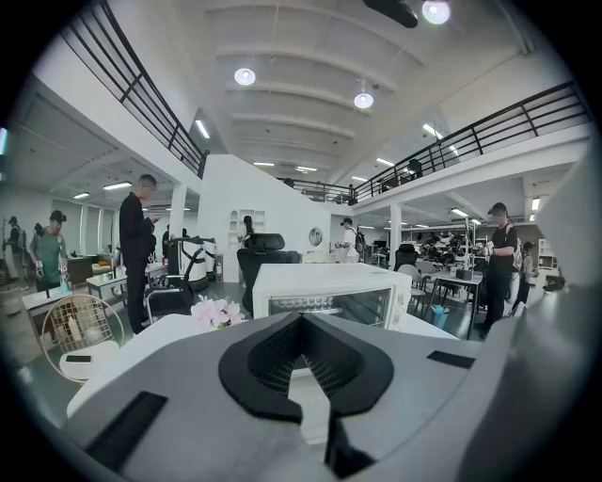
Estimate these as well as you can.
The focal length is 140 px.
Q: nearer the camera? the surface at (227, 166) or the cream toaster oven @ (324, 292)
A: The cream toaster oven @ (324, 292)
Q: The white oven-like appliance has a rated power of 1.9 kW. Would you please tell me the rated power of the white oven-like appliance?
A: The rated power of the white oven-like appliance is 1.9 kW.
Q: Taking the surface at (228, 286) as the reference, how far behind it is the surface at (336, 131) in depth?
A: 2.12 m
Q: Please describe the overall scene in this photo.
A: This is a wide fisheye view of a bright, open workspace with white walls, a high ceiling and a railed upper level. Several people are standing around the room among tables, chairs and equipment. A gray and black gripper fills the foreground, with a white oven-like appliance and some pink flowers just beyond it.
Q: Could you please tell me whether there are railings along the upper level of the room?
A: Yes, there are.
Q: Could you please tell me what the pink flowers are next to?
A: The pink flowers are next to a white, oven-like appliance.
